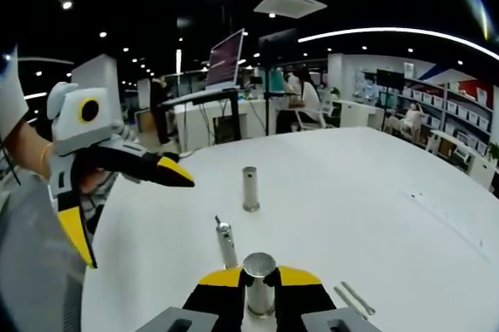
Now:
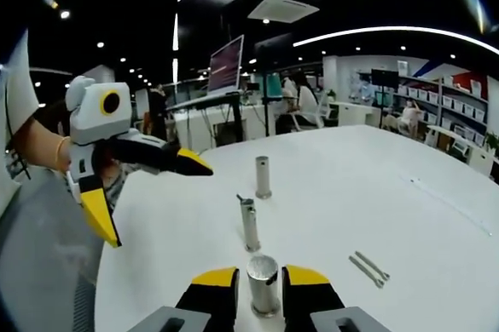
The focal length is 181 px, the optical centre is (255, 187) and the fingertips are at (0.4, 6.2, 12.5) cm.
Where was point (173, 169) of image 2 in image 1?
[153, 180]
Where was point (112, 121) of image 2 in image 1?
[92, 129]
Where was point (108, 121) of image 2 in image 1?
[88, 129]
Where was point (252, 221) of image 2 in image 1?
[229, 247]
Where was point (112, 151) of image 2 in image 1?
[94, 160]
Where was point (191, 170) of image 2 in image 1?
[172, 181]
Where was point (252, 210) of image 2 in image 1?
[229, 238]
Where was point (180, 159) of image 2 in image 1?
[160, 170]
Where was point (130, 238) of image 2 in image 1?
[117, 245]
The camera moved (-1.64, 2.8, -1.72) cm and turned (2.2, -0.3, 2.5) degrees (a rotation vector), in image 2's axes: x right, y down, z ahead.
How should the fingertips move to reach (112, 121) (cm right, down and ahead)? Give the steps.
In image 1: (92, 129)
Lens distortion: too large to triangulate
Depth ≈ 14.4 cm
Right of the camera ≈ -15.8 cm
Down from the camera ≈ -7.4 cm
Offset = (right, down, depth) − fingertips = (-15.8, -7.4, 14.4) − (0.4, 6.2, 12.5) = (-16.2, -13.6, 1.9) cm
If I closed now, would that point be between the fingertips? no
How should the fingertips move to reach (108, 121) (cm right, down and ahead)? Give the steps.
In image 1: (88, 129)
Lens distortion: too large to triangulate
Depth ≈ 13.9 cm
Right of the camera ≈ -15.9 cm
Down from the camera ≈ -7.3 cm
Offset = (right, down, depth) − fingertips = (-15.9, -7.3, 13.9) − (0.4, 6.2, 12.5) = (-16.3, -13.5, 1.4) cm
If I closed now, would that point be between the fingertips? no
